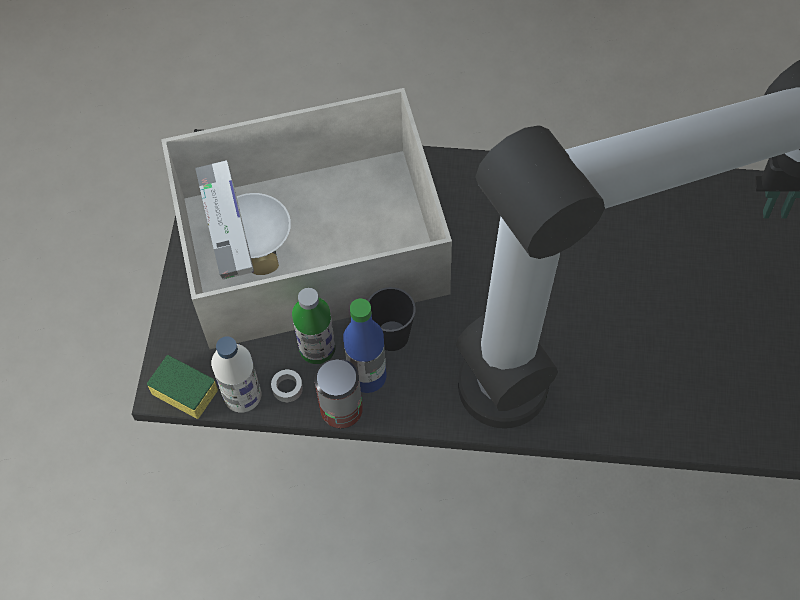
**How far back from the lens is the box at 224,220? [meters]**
approximately 1.96 m

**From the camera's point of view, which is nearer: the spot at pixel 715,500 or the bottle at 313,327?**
the bottle at 313,327

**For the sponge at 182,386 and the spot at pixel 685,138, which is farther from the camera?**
the sponge at 182,386

